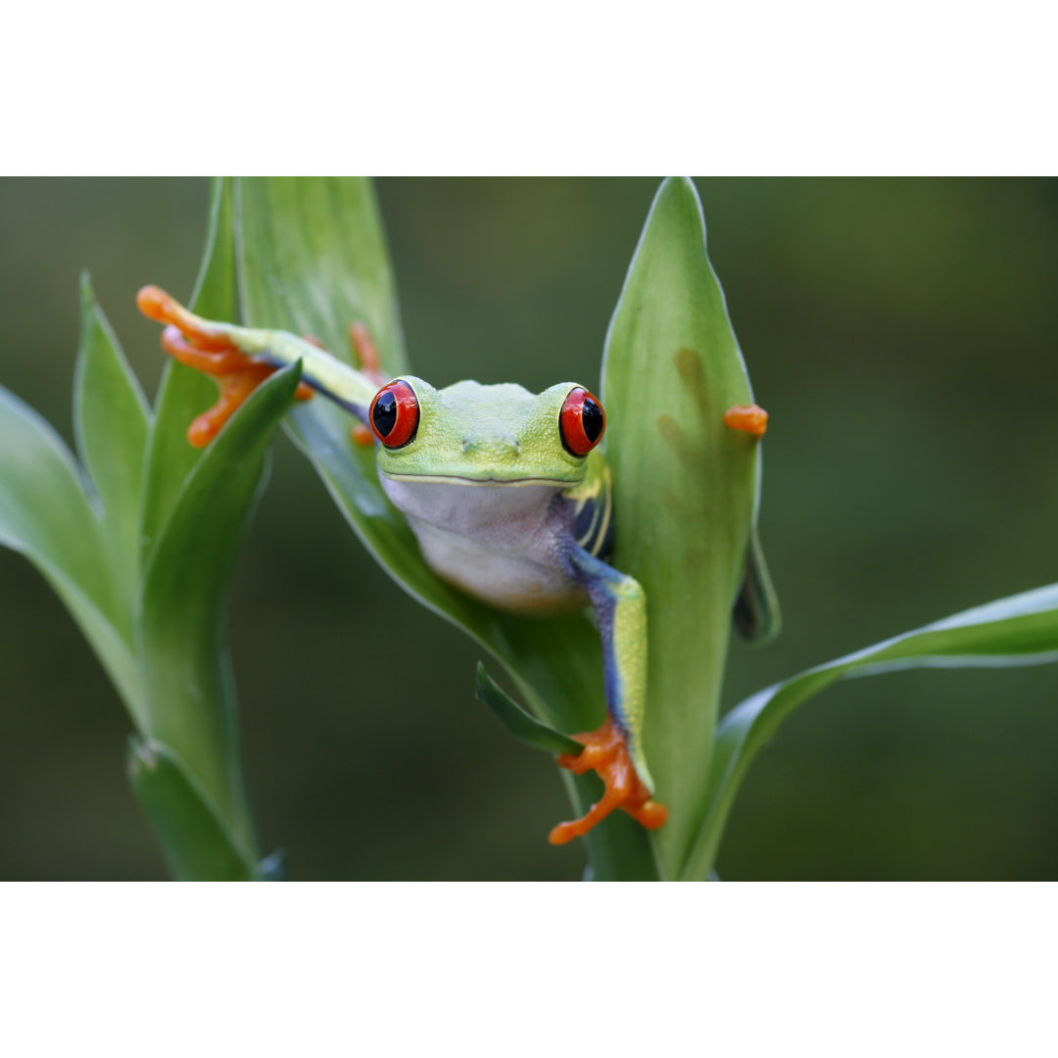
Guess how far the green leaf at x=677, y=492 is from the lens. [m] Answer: 0.114 m
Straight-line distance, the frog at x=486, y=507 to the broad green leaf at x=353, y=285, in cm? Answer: 3.2 cm
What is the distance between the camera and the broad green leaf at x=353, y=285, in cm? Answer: 13.2 cm
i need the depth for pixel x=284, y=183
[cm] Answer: 12.7 cm
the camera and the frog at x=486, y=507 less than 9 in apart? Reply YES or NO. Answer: YES
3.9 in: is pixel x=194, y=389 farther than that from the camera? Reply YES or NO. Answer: YES
